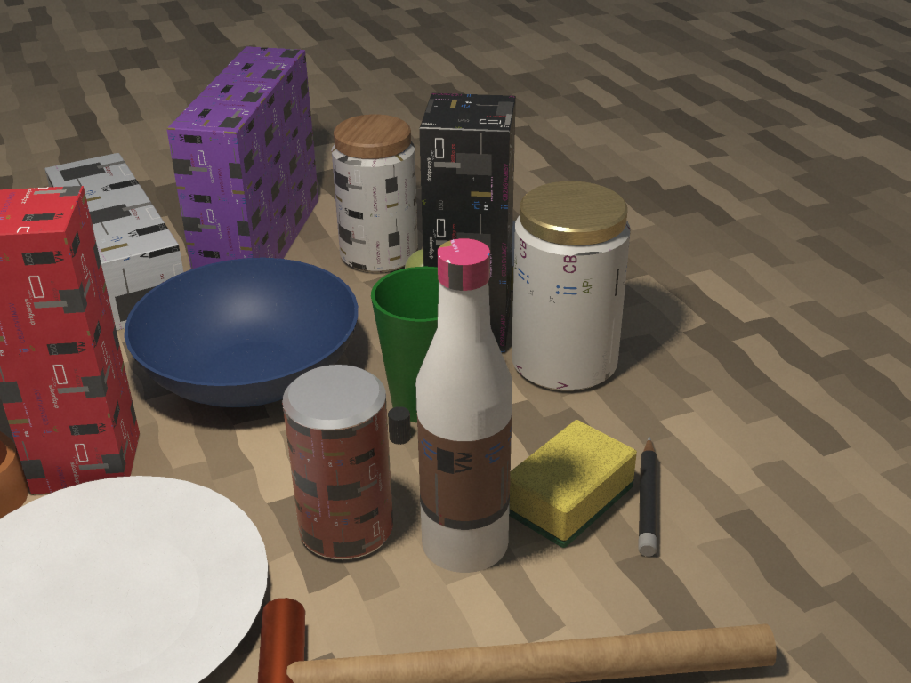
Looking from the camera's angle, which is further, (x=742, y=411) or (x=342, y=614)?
(x=742, y=411)

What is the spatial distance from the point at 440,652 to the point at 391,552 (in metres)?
0.11

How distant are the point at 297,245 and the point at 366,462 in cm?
44.8

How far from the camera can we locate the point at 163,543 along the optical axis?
2.437 feet

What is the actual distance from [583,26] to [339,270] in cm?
77.3

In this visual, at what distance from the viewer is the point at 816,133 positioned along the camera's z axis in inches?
51.19

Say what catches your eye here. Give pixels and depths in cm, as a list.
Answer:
- box (246,158): 93.9 cm

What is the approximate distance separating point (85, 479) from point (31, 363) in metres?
0.11

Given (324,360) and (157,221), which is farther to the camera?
(157,221)

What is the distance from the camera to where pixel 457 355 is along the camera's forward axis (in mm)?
636

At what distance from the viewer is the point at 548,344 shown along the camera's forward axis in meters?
0.86

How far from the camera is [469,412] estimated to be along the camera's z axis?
2.117 feet

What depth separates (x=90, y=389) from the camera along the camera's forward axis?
0.74 meters

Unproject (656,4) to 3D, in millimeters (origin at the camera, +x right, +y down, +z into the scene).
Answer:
(318, -534, 1709)

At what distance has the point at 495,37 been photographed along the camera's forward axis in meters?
1.59

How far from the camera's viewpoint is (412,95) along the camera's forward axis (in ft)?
4.63

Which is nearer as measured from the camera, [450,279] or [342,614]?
[450,279]

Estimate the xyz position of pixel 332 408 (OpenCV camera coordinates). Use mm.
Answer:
(-77, 42, 674)
